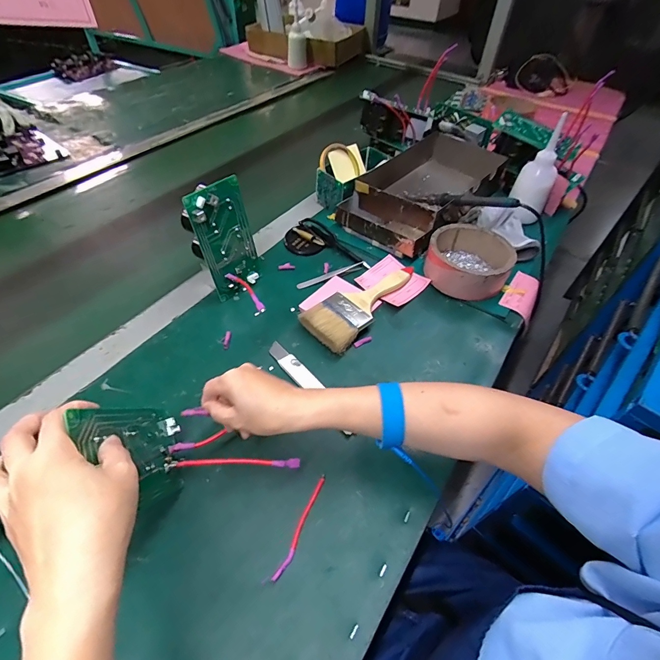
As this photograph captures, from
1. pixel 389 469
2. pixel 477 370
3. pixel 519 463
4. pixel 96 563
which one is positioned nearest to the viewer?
pixel 96 563

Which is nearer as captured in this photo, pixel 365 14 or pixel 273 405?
pixel 273 405

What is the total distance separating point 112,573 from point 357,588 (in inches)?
8.09

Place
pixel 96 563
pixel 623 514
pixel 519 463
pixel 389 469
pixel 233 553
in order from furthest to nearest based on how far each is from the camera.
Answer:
pixel 389 469 > pixel 233 553 > pixel 519 463 > pixel 623 514 > pixel 96 563

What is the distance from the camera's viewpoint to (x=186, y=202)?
1.401 feet

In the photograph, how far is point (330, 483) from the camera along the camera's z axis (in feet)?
1.203

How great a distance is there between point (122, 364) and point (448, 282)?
44.9 centimetres

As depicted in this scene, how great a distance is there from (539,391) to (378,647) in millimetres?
915

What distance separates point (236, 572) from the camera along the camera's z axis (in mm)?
324

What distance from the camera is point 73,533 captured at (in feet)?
0.620

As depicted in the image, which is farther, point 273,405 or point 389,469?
point 389,469

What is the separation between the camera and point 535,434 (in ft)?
0.929

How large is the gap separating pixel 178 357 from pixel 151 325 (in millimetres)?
71

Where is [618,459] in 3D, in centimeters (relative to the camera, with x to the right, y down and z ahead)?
(18.5, 8.3, 23.4)

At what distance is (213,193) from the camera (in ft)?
1.449

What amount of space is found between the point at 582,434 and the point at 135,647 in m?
0.364

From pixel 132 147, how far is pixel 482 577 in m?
1.032

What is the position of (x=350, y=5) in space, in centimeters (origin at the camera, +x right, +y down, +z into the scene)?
(7.3, -113.8, 127.9)

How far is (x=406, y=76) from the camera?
1.171 m

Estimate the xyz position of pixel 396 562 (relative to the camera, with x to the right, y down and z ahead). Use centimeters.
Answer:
(5.9, 20.5, 32.3)

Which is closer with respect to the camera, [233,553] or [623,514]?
[623,514]

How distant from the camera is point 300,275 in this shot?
56.3 centimetres

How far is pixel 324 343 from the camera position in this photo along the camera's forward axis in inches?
18.48
